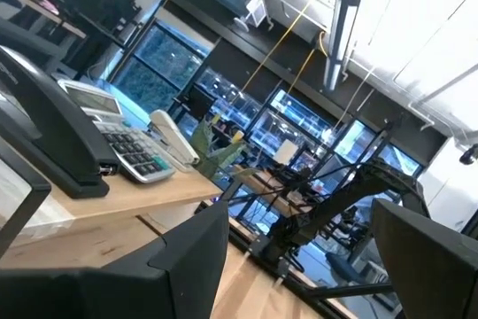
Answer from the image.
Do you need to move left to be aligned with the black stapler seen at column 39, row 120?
Yes
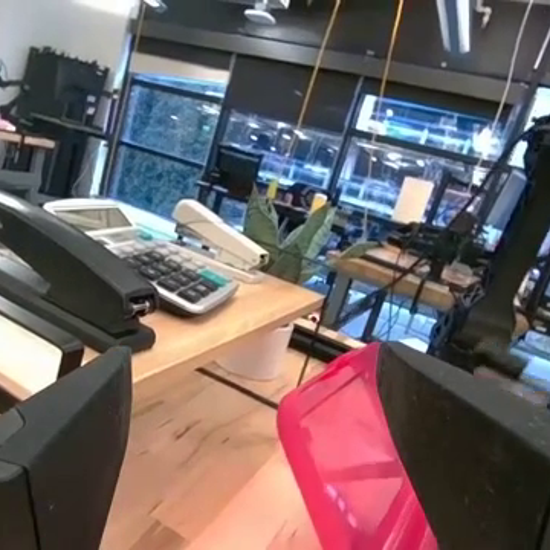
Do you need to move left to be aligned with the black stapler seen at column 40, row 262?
Yes
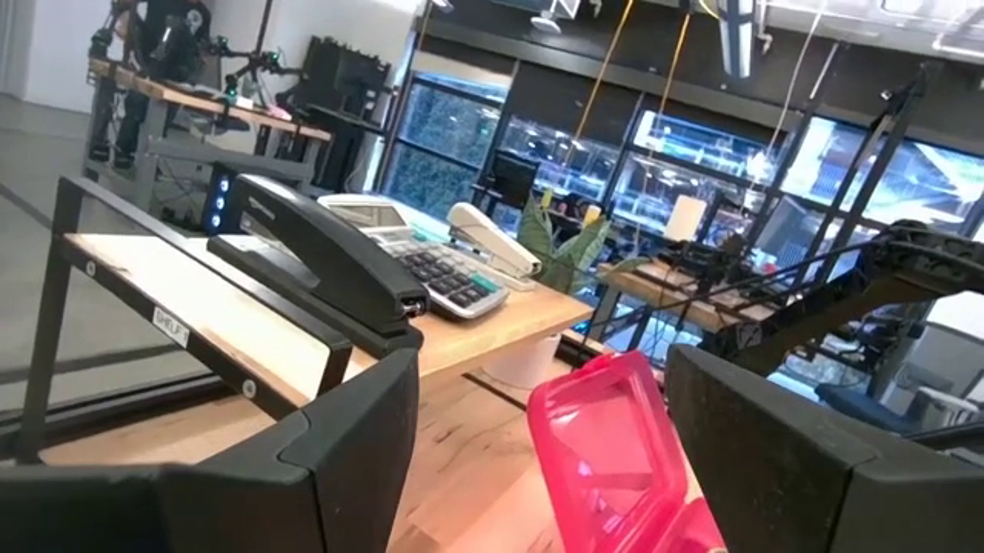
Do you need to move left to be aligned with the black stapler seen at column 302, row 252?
Yes
